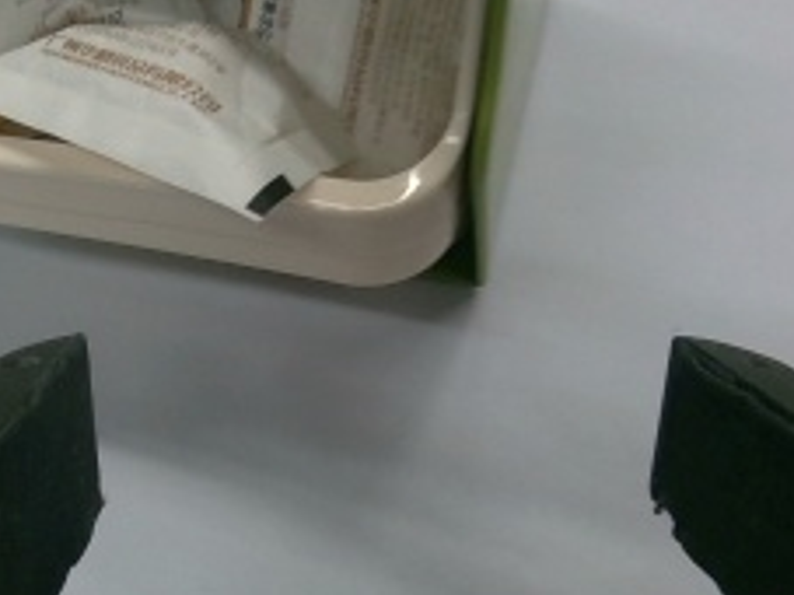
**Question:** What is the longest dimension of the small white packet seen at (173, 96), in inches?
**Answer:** 2.0 in

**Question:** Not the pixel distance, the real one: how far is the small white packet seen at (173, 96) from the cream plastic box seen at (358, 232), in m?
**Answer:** 0.033 m

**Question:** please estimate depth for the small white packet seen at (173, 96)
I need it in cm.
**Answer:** 10.9 cm

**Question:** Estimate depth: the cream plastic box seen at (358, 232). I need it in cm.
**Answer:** 11.2 cm

